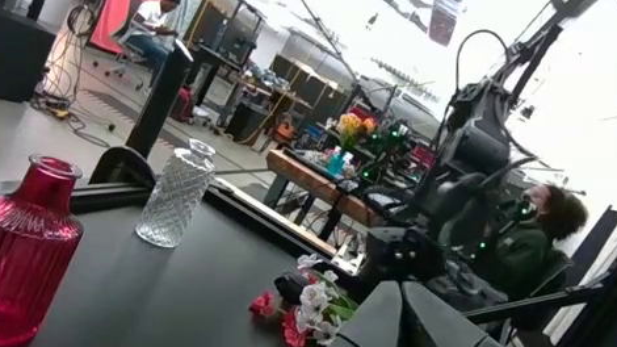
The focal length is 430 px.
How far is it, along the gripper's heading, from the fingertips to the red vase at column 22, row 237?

15.4 centimeters

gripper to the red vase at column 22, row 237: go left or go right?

left

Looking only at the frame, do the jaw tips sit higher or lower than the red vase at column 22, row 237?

lower

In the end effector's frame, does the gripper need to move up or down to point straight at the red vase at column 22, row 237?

down

